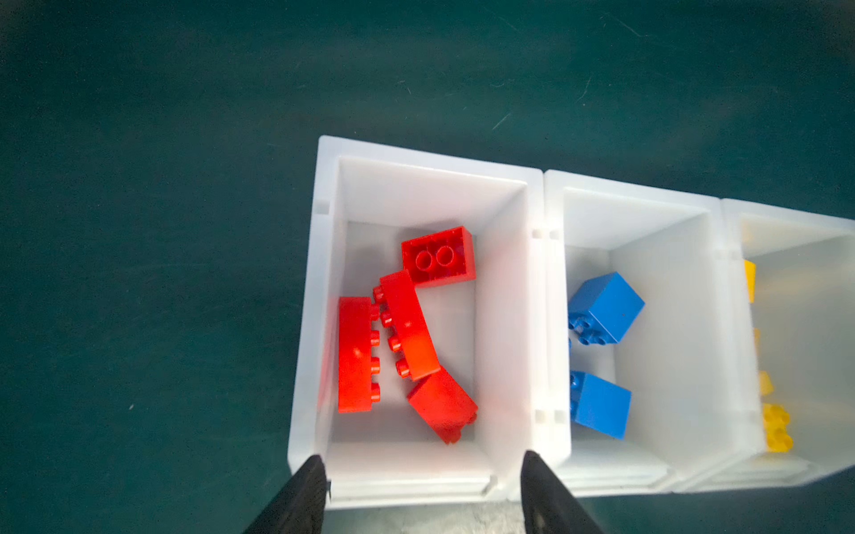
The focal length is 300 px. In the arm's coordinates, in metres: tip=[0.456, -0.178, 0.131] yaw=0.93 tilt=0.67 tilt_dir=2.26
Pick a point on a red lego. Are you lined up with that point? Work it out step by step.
Red lego: pixel (437, 256)
Going straight down, the gripper lands at: (393, 386)
Gap right in the picture ~ 0.028 m
Gap up in the picture ~ 0.082 m
Picture right, in the arm's axes = (cos(yaw), sin(yaw)) = (cos(0.93), sin(0.93)) = (0.598, 0.802)
Picture up, in the arm's axes = (-sin(yaw), cos(yaw)) = (-0.802, 0.598)
Move = gap right * picture right + gap up * picture up = 0.028 * (0.598, 0.802) + 0.082 * (-0.802, 0.598) = (-0.049, 0.071) m
New position = tip + move = (0.456, -0.178) + (-0.049, 0.071) = (0.407, -0.107) m
Length of the move = sqrt((-0.049)**2 + 0.071**2) = 0.086 m
Lined up (within 0.02 m)? 0.086 >= 0.02, so no
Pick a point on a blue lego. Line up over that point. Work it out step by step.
Blue lego: pixel (604, 308)
Going straight down, the gripper lands at: (393, 386)
Gap right in the picture ~ 0.142 m
Gap up in the picture ~ 0.049 m
Picture right, in the arm's axes = (cos(yaw), sin(yaw)) = (cos(0.93), sin(0.93)) = (0.598, 0.802)
Picture up, in the arm's axes = (-sin(yaw), cos(yaw)) = (-0.802, 0.598)
Move = gap right * picture right + gap up * picture up = 0.142 * (0.598, 0.802) + 0.049 * (-0.802, 0.598) = (0.046, 0.143) m
New position = tip + move = (0.456, -0.178) + (0.046, 0.143) = (0.502, -0.035) m
Length of the move = sqrt(0.046**2 + 0.143**2) = 0.150 m
Lined up already (within 0.02 m)? 0.150 >= 0.02, so no
